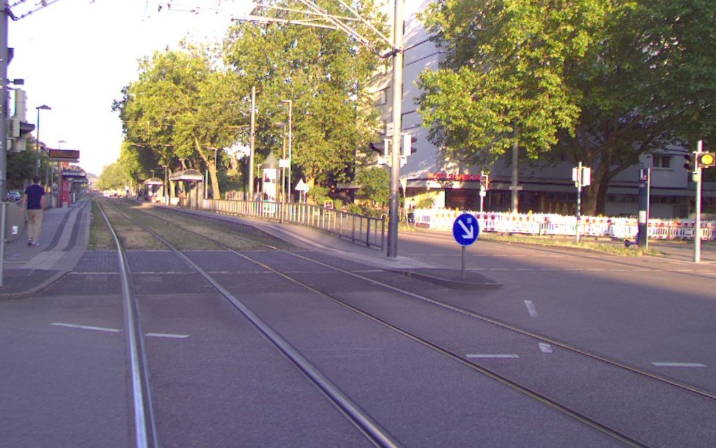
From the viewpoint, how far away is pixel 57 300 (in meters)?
8.35

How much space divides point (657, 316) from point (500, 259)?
8.51 metres

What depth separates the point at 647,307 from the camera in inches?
383

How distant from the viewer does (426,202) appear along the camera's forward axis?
47252 millimetres

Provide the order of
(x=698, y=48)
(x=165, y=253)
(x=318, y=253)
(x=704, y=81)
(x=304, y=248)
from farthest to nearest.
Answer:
(x=698, y=48) → (x=704, y=81) → (x=304, y=248) → (x=318, y=253) → (x=165, y=253)

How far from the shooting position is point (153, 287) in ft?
32.6

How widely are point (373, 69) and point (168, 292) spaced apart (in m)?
54.8

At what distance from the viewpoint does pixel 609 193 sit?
52.3 meters

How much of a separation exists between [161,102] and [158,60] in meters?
4.60

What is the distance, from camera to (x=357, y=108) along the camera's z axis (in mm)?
59337

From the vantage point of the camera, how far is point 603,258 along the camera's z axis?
64.1ft

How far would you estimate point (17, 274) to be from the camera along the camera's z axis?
997 centimetres

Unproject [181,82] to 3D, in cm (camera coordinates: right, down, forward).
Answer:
(-1920, -1480, 6810)

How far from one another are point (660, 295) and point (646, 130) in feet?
138

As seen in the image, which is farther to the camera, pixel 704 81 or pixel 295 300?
pixel 704 81

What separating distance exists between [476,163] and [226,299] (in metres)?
46.8

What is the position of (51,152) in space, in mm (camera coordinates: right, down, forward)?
(-16598, -3691, 33091)

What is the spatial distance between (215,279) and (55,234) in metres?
10.6

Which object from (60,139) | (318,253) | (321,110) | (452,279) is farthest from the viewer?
(321,110)

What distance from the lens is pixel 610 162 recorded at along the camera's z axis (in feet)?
169

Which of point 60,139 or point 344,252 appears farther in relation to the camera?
point 60,139

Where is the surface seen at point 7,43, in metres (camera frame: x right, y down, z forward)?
(-7.78, -3.84, 13.35)
